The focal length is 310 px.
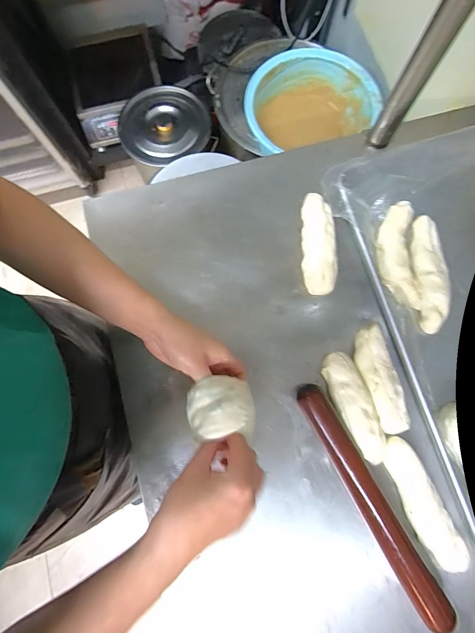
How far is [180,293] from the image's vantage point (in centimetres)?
47.6

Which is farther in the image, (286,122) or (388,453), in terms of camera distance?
(286,122)

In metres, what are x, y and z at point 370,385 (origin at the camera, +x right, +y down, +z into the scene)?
(0.189, 0.098, 0.437)

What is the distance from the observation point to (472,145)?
0.509 metres

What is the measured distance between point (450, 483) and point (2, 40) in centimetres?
145.9

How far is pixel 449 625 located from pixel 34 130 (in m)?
1.512

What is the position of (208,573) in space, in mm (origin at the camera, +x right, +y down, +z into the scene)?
(-128, 1136, 1357)

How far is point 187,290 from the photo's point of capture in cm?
47.8

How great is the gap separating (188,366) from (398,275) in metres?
0.343

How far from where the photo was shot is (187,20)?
1.246 m

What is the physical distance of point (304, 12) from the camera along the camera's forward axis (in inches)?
39.42

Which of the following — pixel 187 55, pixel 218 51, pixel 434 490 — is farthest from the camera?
pixel 187 55

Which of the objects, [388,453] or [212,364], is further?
[388,453]

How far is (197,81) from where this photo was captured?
1.222 metres

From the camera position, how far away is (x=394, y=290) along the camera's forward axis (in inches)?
18.50

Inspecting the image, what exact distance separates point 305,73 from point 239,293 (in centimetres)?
82.5

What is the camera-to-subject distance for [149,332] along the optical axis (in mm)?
344

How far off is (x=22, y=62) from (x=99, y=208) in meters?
0.909

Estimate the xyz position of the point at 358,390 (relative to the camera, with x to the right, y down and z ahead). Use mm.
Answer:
(168, 103, 427)

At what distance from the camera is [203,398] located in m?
0.331

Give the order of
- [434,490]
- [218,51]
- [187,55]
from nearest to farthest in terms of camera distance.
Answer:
[434,490], [218,51], [187,55]

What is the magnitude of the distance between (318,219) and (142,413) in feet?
1.802
